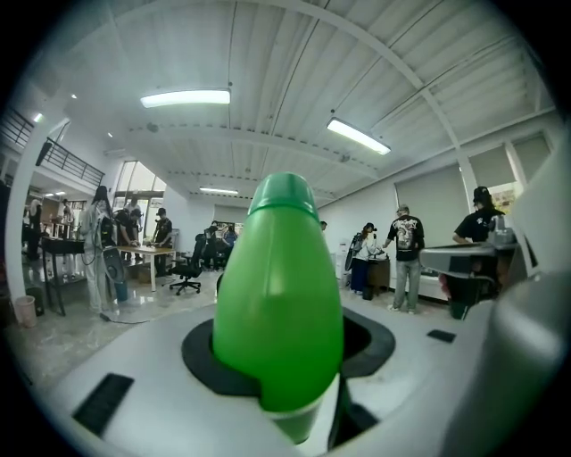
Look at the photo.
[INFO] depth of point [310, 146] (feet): 7.6
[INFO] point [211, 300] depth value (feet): 6.7
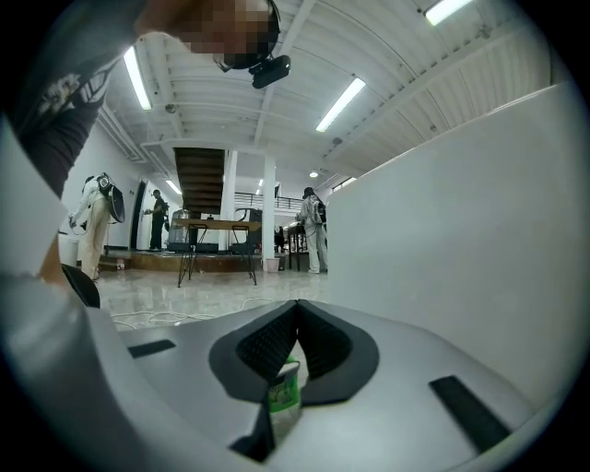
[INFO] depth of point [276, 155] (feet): 10.1
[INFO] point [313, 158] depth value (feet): 11.5
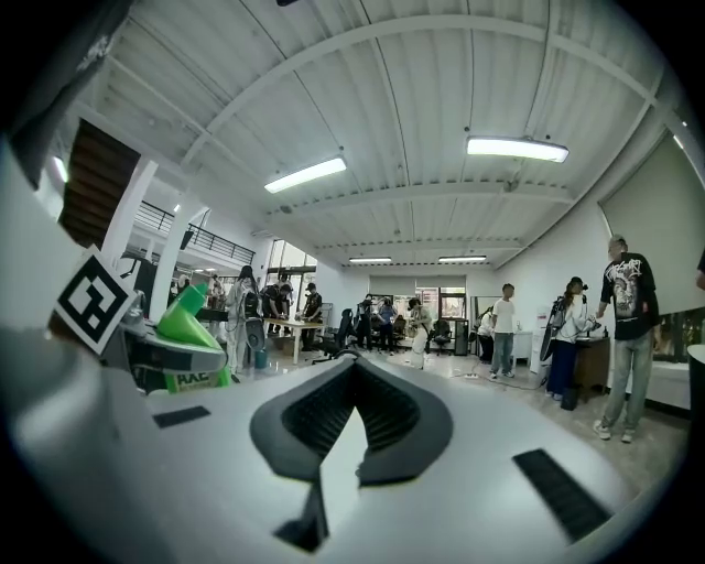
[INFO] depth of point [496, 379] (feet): 7.5
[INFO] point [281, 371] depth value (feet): 7.9
